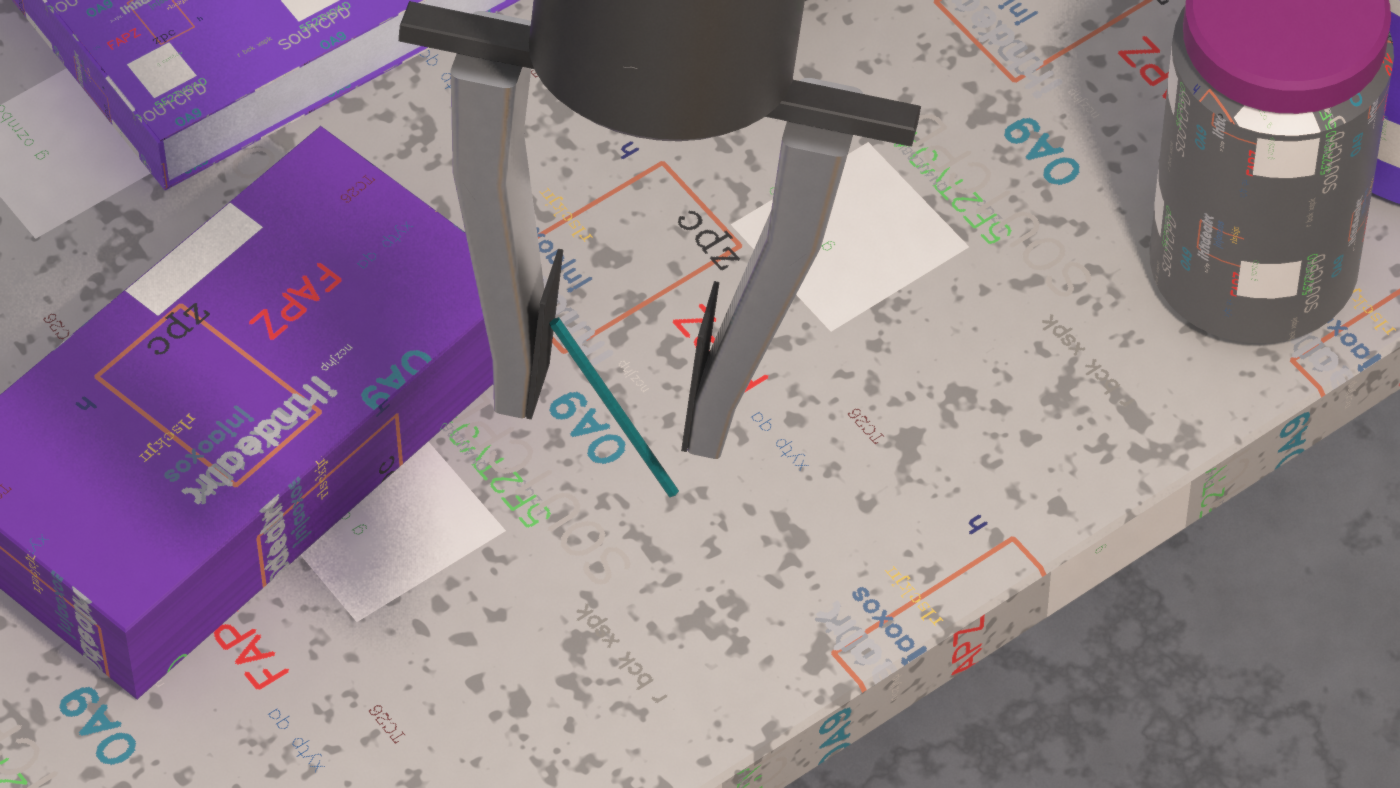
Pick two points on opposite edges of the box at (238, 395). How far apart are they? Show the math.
Real size ≈ 17.9 cm
Edges: (11, 597), (442, 215)
Size in the image = √((442 − 11)² + (597 − 215)²) = 576 px
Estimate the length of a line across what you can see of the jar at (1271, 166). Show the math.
Real size ≈ 6.5 cm
Edges: (1160, 154), (1373, 177)
Size in the image = √((1373 − 1160)² + (177 − 154)²) = 214 px
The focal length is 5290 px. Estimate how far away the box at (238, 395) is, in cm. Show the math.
Distance from the camera = focal length × real size / size in the image = 5290 × 17.9 / 576 = 164.4 cm
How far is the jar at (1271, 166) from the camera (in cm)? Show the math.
Distance from the camera = focal length × real size / size in the image = 5290 × 6.5 / 214 = 160.7 cm
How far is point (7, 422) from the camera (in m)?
1.599
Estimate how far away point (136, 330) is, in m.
1.619
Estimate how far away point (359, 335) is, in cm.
161.7
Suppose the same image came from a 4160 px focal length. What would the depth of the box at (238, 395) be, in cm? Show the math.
Distance from the camera = focal length × real size / size in the image = 4160 × 17.9 / 576 = 129.3 cm
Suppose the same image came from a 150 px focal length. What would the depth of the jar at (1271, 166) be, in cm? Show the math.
Distance from the camera = focal length × real size / size in the image = 150 × 6.5 / 214 = 4.6 cm
